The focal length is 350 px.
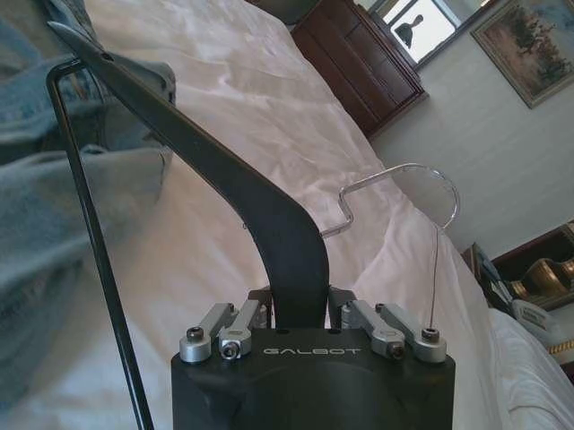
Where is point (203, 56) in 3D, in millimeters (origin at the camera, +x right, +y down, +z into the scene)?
(-184, -370, 806)

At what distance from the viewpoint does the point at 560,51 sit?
2.711 metres

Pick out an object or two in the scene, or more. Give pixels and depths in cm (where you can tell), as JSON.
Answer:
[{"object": "thin wire hook", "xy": [414, 166]}, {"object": "jacket", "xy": [54, 179], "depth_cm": 29.5}]

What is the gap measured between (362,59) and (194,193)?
109.46 inches

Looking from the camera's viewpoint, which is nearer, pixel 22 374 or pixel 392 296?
pixel 22 374

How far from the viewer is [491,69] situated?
9.630ft

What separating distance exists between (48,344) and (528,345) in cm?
158.5

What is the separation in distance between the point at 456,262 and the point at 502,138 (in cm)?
238.2

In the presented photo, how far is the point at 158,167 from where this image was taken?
0.412 metres

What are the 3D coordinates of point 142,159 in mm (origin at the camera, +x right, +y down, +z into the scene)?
(-156, -63, 388)

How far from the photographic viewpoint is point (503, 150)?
3.047 m

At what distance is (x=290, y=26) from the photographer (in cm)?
341.8

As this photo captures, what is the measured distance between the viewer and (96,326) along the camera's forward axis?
1.085 feet

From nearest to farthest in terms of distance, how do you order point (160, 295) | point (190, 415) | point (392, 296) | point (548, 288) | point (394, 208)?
point (190, 415) < point (160, 295) < point (392, 296) < point (394, 208) < point (548, 288)

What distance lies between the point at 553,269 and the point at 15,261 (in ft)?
7.993

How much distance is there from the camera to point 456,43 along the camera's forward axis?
2.995m

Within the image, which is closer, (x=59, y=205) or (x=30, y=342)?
(x=30, y=342)

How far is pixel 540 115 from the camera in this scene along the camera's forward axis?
2.876 meters
